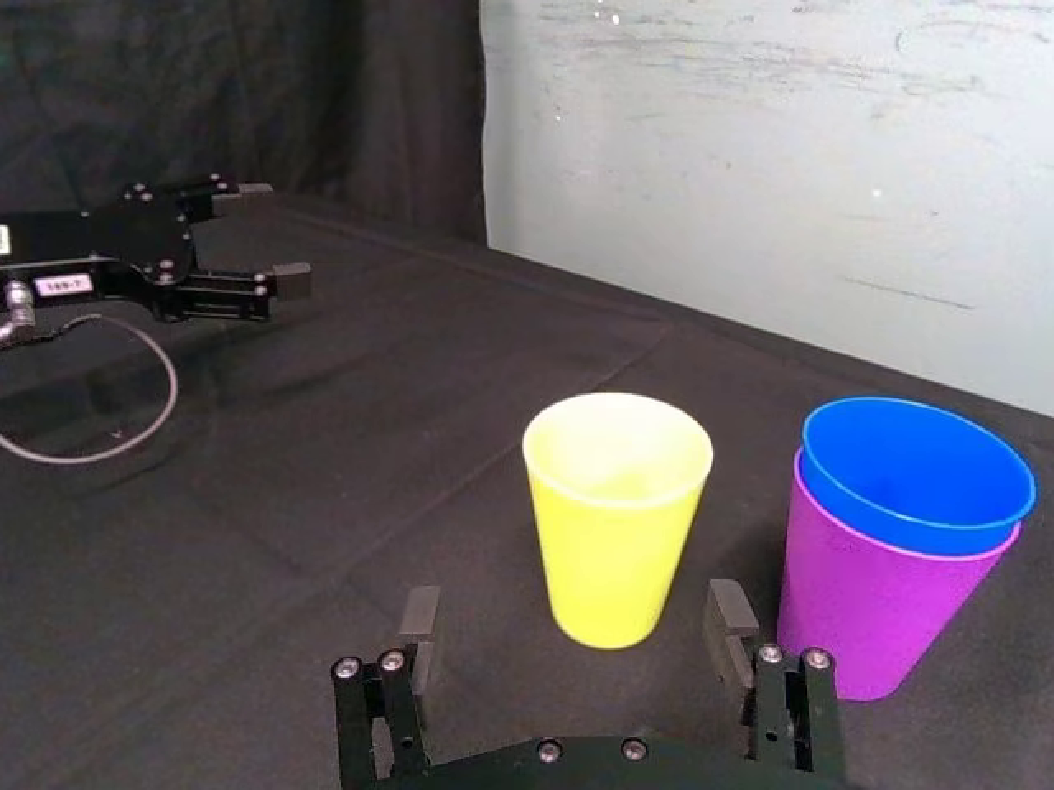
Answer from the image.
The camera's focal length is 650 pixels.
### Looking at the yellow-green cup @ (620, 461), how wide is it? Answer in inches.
approximately 2.2in

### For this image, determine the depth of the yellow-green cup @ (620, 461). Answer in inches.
approximately 10.0in

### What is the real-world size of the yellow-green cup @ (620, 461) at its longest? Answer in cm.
approximately 9.3cm

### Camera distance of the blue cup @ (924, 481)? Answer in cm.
approximately 22.4cm

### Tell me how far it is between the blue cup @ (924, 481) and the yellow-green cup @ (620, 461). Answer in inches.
approximately 4.2in

